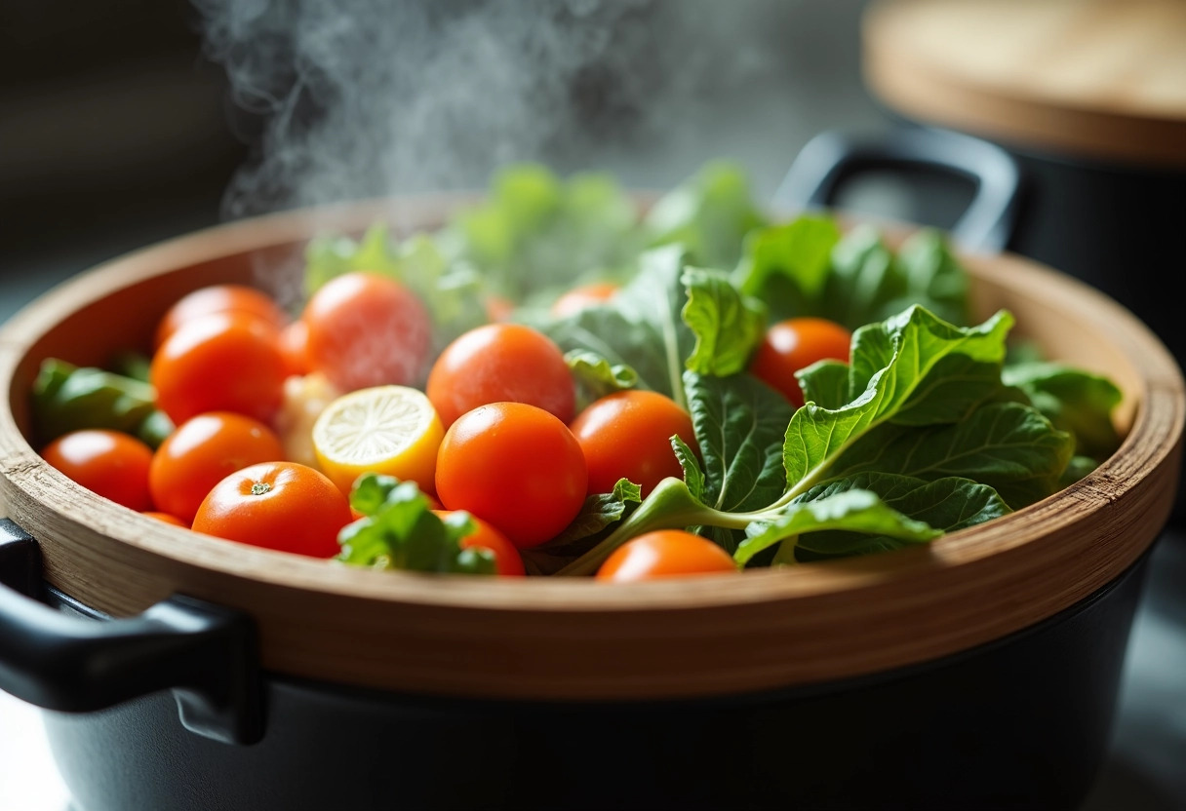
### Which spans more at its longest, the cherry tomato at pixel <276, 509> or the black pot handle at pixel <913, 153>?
The black pot handle

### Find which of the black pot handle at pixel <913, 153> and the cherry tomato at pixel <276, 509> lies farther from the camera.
The black pot handle

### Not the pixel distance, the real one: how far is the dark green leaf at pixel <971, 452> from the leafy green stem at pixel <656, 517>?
9.8 cm

